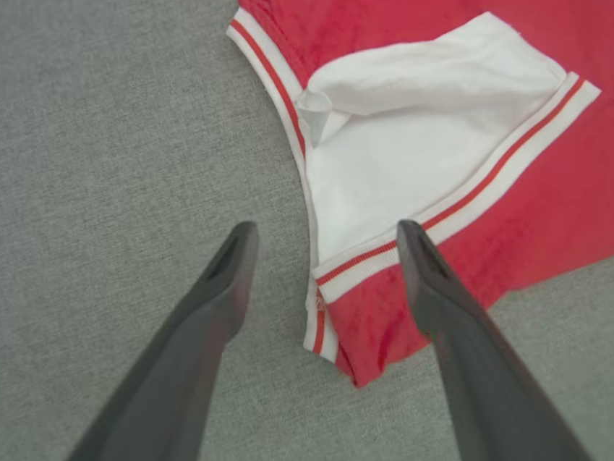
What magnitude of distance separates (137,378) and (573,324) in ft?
0.683

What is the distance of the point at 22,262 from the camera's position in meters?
0.166

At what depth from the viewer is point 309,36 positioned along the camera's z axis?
16.1 centimetres

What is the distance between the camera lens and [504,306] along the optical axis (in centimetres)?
17.8

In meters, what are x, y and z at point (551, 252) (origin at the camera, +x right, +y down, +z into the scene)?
(0.119, 0.011, 0.167)

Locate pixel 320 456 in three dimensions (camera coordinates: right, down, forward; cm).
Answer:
(0.7, 11.0, 17.7)

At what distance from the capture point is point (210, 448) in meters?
0.173

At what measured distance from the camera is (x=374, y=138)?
16.5cm

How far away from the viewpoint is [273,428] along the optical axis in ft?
0.571

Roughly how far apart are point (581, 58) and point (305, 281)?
0.187 m

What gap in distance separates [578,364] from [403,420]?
0.099m

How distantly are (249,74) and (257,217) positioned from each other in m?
0.071

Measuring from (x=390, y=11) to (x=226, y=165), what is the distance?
11.2cm

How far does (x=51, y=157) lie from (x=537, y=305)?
25.2 centimetres

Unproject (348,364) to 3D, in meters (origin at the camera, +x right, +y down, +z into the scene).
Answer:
(0.020, 0.062, 0.167)

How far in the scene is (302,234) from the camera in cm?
17.0

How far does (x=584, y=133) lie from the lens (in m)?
0.173

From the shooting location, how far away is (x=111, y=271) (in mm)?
167
